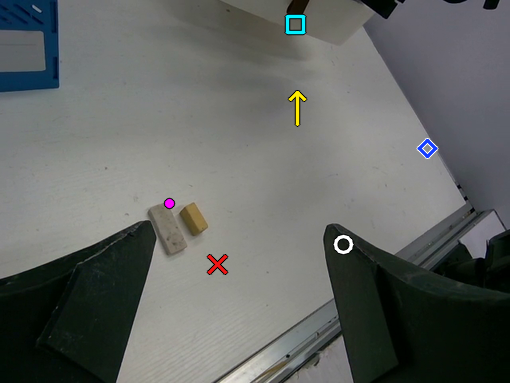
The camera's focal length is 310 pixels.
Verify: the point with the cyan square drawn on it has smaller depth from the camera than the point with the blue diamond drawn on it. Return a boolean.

True

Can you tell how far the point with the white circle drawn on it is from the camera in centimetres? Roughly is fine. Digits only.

12

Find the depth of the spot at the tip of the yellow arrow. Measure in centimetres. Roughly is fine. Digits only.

53

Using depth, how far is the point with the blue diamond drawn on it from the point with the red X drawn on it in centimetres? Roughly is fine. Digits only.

56

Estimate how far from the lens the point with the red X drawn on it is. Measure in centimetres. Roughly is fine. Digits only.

35

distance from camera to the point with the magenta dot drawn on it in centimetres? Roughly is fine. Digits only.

35

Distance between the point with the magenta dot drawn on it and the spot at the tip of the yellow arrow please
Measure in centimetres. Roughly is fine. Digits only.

31

